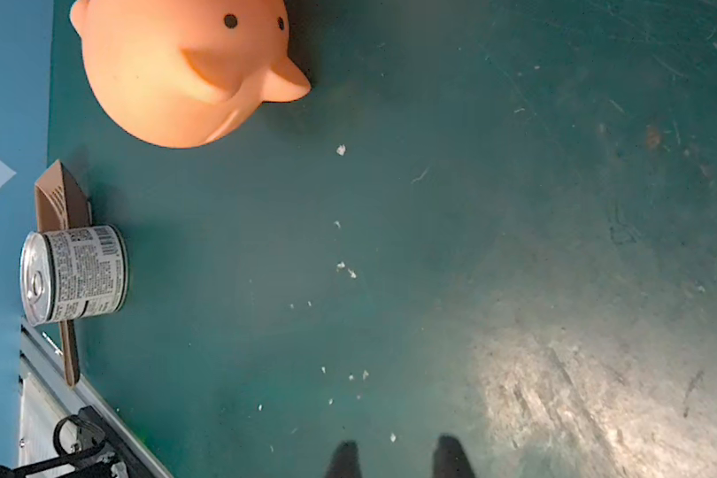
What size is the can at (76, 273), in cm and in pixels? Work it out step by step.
Real size: about 9.2 cm
Endpoints: (20, 280), (126, 268)
Size in the image = sqrt((126 - 20)^2 + (280 - 268)^2) = 107 px
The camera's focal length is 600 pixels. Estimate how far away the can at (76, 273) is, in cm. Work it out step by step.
Depth = focal length * real size / size in the image = 600 * 9.2 / 107 = 51.6 cm
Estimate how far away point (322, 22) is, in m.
0.342
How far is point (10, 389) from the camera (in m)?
0.733
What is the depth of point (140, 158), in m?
0.502
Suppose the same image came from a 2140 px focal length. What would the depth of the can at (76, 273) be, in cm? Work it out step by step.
Depth = focal length * real size / size in the image = 2140 * 9.2 / 107 = 184.0 cm
